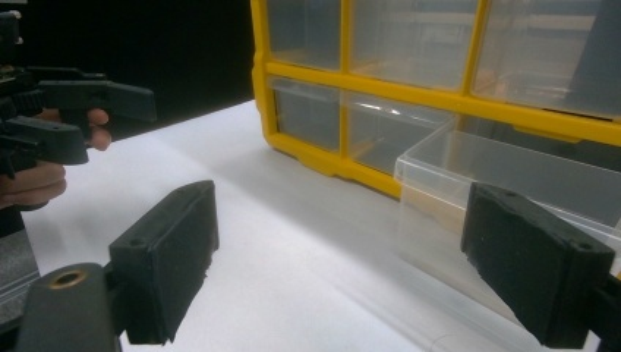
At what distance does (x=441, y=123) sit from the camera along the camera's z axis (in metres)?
0.259

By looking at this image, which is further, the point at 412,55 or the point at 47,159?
the point at 412,55

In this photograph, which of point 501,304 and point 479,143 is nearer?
point 501,304

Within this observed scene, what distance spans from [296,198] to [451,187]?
0.639 ft

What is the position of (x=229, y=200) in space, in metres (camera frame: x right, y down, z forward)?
(-0.089, 0.027, 0.349)

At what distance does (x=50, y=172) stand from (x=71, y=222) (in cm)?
8.7

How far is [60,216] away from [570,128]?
45.7 cm

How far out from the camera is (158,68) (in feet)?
1.707

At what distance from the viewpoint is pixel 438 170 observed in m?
0.183

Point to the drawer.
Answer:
(506,182)

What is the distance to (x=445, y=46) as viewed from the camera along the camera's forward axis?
0.821 feet

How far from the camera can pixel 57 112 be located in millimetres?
263

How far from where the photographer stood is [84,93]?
24.9cm

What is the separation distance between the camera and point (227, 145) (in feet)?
1.530

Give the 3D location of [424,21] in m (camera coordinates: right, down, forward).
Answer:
(0.092, -0.125, 0.256)

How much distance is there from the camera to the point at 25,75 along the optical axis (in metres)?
0.237

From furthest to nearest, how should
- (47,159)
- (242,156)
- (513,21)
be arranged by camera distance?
(242,156), (513,21), (47,159)

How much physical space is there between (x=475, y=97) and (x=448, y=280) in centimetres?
14.0
